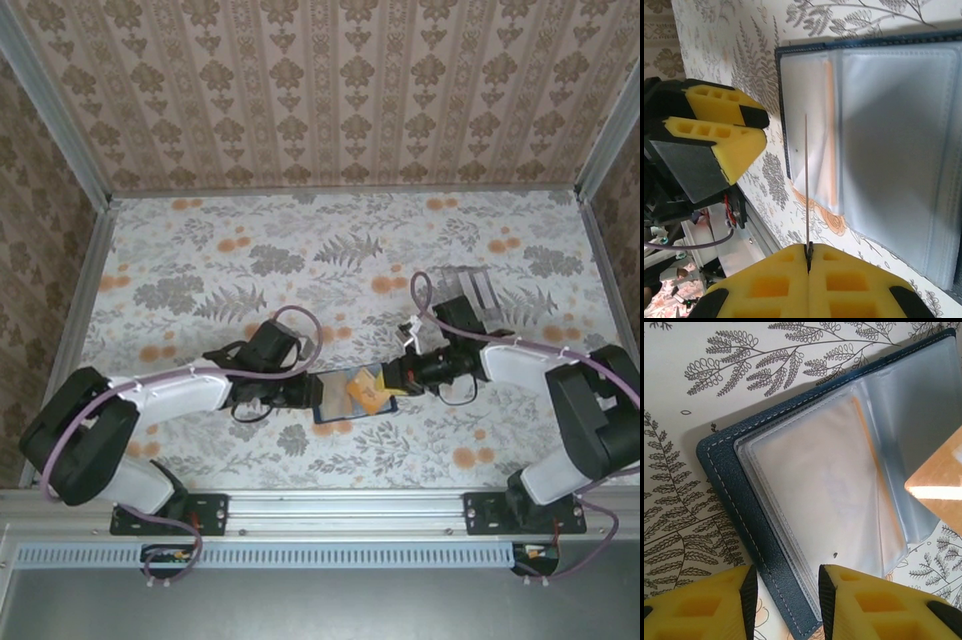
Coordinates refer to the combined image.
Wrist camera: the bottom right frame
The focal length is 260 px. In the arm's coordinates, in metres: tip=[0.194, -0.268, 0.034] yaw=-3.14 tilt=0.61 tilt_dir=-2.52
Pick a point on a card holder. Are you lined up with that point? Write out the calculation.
Card holder: at (726, 482)
Spot straight below the gripper: (772, 562)
Error right in the image ≈ -0.018 m
Error up in the image ≈ 0.034 m
Image right, in the arm's axes = (cos(yaw), sin(yaw)) = (cos(-3.14), sin(-3.14)) = (-1.000, -0.002)
Image up, in the arm's axes = (-sin(yaw), cos(yaw)) = (0.002, -1.000)
Move = error right · image right + error up · image up = -0.018 · (-1.000, -0.002) + 0.034 · (0.002, -1.000) = (0.018, -0.034) m
Target = tip + move = (0.194, -0.268) + (0.018, -0.034) = (0.212, -0.302) m
Distance to move = √(0.018² + (-0.034)²) = 0.038 m
Lined up (within 0.02 m)? 0.038 ≥ 0.02, so no
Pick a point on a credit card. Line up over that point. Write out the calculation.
Credit card: at (961, 501)
Spot straight below the gripper: (772, 562)
Error right in the image ≈ 0.073 m
Error up in the image ≈ 0.023 m
Image right, in the arm's axes = (cos(yaw), sin(yaw)) = (cos(-3.14), sin(-3.14)) = (-1.000, -0.002)
Image up, in the arm's axes = (-sin(yaw), cos(yaw)) = (0.002, -1.000)
Move = error right · image right + error up · image up = 0.073 · (-1.000, -0.002) + 0.023 · (0.002, -1.000) = (-0.073, -0.023) m
Target = tip + move = (0.194, -0.268) + (-0.073, -0.023) = (0.121, -0.291) m
Distance to move = √((-0.073)² + (-0.023)²) = 0.077 m
Already lined up (within 0.02 m)? 0.077 ≥ 0.02, so no
